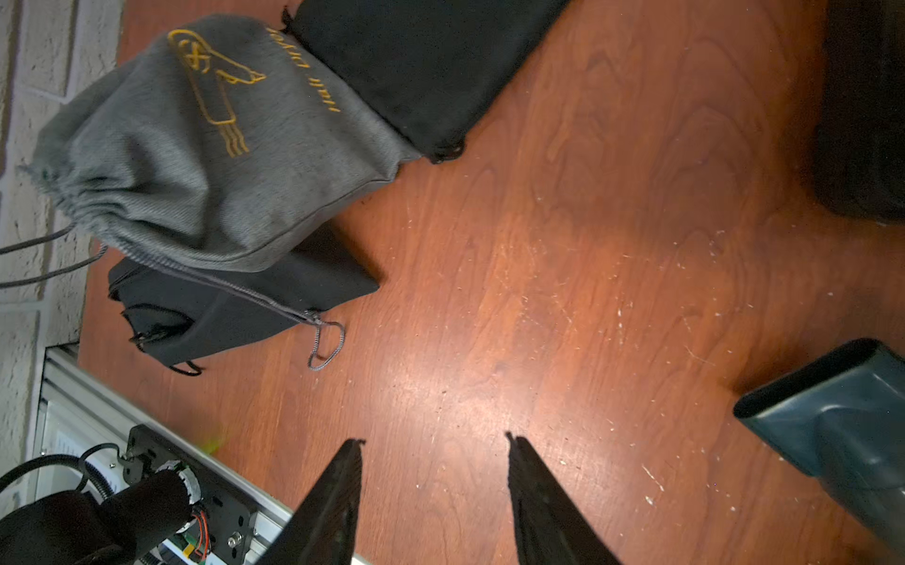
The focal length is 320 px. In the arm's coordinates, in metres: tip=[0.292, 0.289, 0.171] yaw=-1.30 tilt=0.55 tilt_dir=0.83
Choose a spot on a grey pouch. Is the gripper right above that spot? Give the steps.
Grey pouch: pixel (221, 144)
Going straight down, the gripper lands at: (502, 346)
Gap right in the image ≈ -0.163 m
Gap up in the image ≈ 0.127 m
Image right, in the arm's axes = (cos(yaw), sin(yaw)) = (cos(-1.30), sin(-1.30)) = (0.267, -0.964)
Image up, in the arm's axes = (-sin(yaw), cos(yaw)) = (0.964, 0.267)
Move = gap right × image right + gap up × image up = -0.163 × (0.267, -0.964) + 0.127 × (0.964, 0.267) = (0.079, 0.191) m
Target = tip + move = (0.292, 0.289) + (0.079, 0.191) = (0.371, 0.480) m
Length of the move = √(0.079² + 0.191²) = 0.207 m
Lined up (within 0.02 m)? 0.207 ≥ 0.02, so no
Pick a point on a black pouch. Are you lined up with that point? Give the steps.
Black pouch: pixel (429, 60)
Going straight down, the gripper lands at: (502, 346)
Gap right in the image ≈ -0.057 m
Gap up in the image ≈ 0.210 m
Image right, in the arm's axes = (cos(yaw), sin(yaw)) = (cos(-1.30), sin(-1.30)) = (0.267, -0.964)
Image up, in the arm's axes = (-sin(yaw), cos(yaw)) = (0.964, 0.267)
Move = gap right × image right + gap up × image up = -0.057 × (0.267, -0.964) + 0.210 × (0.964, 0.267) = (0.187, 0.111) m
Target = tip + move = (0.292, 0.289) + (0.187, 0.111) = (0.479, 0.400) m
Length of the move = √(0.187² + 0.111²) = 0.217 m
Lined up (within 0.02 m)? 0.217 ≥ 0.02, so no
